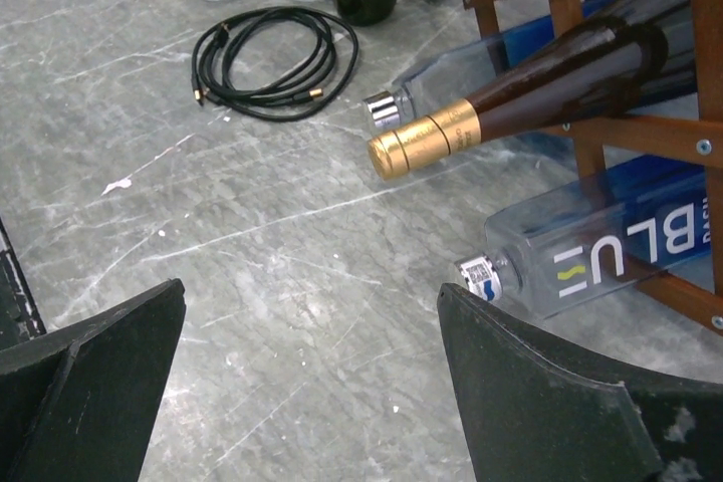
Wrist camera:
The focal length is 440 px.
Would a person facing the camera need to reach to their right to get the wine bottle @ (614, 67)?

no

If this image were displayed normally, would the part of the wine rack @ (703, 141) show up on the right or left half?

right

